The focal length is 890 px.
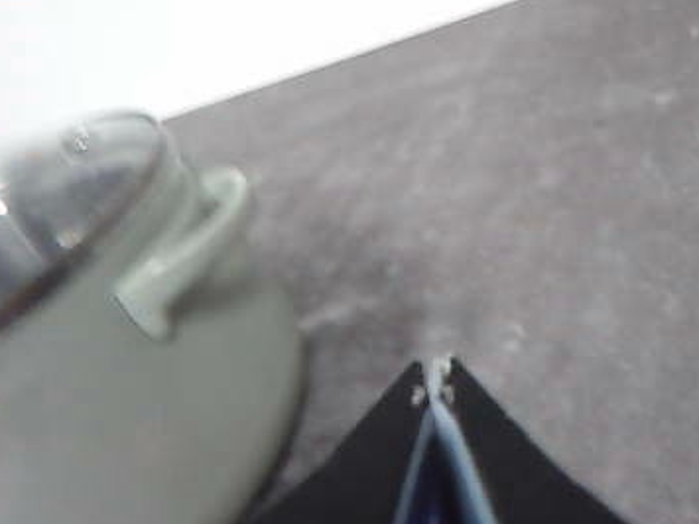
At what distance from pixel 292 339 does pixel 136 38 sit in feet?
2.113

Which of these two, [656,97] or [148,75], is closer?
[656,97]

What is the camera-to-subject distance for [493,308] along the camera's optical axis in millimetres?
421

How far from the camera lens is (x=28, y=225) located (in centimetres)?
47.3

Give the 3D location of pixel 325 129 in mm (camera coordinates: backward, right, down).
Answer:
(-737, -20, -111)

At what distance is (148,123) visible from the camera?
412mm

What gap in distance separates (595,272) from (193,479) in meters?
0.197

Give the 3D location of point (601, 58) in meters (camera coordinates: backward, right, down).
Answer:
(-0.596, 0.174, -0.141)

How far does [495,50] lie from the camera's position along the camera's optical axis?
70.2 cm

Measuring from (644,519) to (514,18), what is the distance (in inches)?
21.49

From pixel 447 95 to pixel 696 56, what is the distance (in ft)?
0.650

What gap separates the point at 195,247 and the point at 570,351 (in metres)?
0.162

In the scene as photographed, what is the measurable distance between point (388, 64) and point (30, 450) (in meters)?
0.568

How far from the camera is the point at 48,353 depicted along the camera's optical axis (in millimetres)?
308

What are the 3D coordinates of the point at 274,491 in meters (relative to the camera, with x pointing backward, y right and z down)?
(-0.394, -0.032, 0.098)

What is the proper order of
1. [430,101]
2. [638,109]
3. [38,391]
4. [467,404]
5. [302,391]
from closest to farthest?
[467,404] → [38,391] → [302,391] → [638,109] → [430,101]

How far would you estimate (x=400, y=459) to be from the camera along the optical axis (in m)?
0.098

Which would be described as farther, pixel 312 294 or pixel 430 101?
pixel 430 101

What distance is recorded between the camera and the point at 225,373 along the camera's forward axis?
0.355 meters

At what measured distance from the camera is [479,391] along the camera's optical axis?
0.422ft

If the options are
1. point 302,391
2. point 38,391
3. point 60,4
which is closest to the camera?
point 38,391

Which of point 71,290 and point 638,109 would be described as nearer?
point 71,290

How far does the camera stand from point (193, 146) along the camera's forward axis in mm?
866
